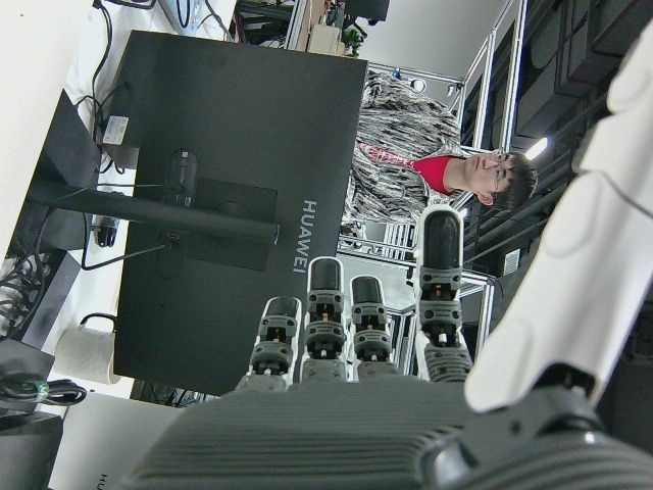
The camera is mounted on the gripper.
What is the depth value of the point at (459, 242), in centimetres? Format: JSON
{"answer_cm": 20.9}
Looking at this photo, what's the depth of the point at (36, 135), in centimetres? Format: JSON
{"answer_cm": 50.2}
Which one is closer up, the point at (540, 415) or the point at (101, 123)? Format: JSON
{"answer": "point at (540, 415)"}
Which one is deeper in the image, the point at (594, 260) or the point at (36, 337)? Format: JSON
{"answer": "point at (36, 337)"}
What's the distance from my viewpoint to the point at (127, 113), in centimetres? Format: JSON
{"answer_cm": 76.4}
